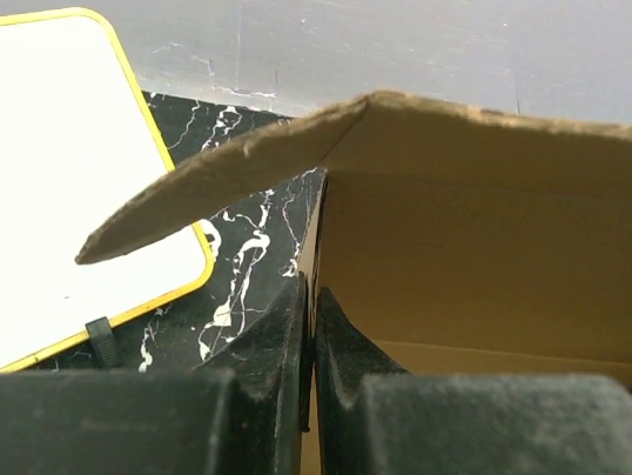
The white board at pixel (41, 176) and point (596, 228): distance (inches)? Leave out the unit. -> 12.0
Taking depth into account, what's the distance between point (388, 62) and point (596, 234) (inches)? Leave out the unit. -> 14.5
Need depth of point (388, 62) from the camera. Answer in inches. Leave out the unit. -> 18.7
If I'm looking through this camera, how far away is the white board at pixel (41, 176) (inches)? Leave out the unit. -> 11.5
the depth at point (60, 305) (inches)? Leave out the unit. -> 11.2
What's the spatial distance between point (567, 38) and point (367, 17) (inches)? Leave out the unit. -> 7.8
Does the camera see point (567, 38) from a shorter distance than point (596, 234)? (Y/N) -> N
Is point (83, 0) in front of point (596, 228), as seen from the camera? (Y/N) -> N
